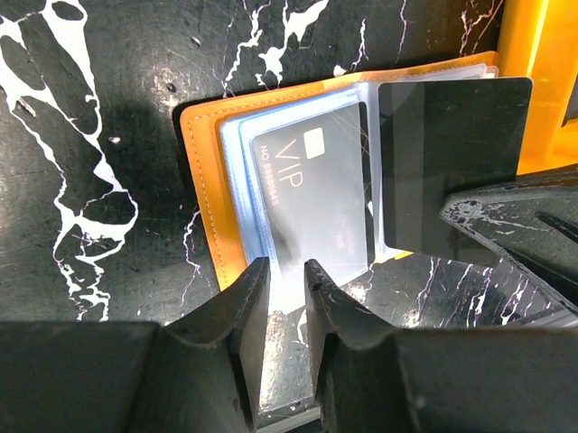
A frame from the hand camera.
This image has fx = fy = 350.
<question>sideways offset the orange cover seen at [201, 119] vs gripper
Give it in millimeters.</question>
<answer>29 millimeters left.</answer>
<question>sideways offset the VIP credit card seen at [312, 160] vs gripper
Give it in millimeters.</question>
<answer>10 millimeters right.</answer>
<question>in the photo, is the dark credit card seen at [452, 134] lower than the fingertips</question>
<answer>No.</answer>
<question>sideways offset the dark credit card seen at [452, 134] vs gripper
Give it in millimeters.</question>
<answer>68 millimeters right.</answer>
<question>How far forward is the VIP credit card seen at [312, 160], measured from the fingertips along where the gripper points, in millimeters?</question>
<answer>About 29 millimeters.</answer>
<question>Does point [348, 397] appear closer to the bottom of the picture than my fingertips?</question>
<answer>Yes.</answer>
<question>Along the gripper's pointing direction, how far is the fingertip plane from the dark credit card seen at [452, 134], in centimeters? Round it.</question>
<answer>About 4 centimeters.</answer>
